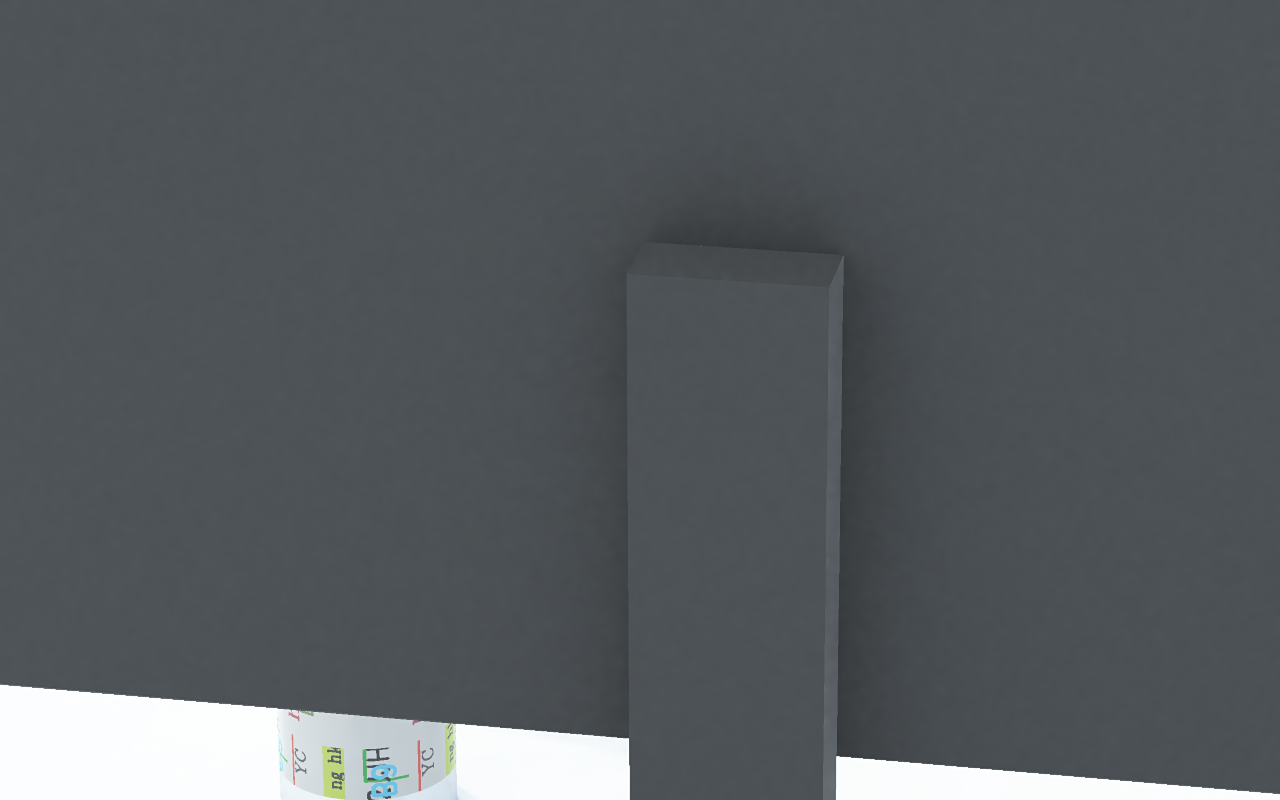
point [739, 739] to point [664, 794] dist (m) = 0.03
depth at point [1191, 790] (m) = 1.54
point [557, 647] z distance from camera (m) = 1.28
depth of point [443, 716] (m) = 1.30
